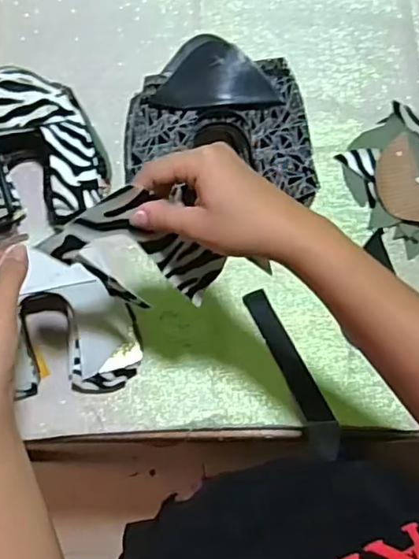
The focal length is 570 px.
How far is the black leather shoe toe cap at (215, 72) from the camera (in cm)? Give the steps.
Endpoints: (149, 99), (279, 94)
True span ≈ 13.4 cm
Span in pixels = √((279 - 149)² + (99 - 94)²) = 130 px
Depth = focal length · true span / span in pixels = 570 · 13.4 / 130 = 58.8 cm
